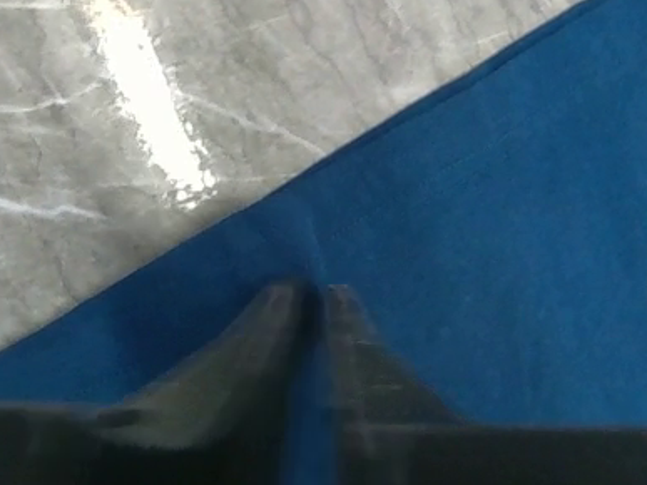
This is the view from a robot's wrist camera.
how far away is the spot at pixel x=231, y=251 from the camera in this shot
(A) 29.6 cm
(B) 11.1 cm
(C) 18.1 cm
C
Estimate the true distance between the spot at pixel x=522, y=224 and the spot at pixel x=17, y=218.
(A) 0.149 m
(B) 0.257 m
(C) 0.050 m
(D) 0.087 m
A
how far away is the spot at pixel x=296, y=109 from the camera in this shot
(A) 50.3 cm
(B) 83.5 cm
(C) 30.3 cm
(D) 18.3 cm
D
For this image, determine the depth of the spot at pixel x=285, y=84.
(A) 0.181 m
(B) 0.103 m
A
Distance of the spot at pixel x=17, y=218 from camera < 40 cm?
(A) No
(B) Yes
B
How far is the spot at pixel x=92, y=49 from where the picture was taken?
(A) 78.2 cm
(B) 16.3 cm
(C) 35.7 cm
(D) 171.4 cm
B
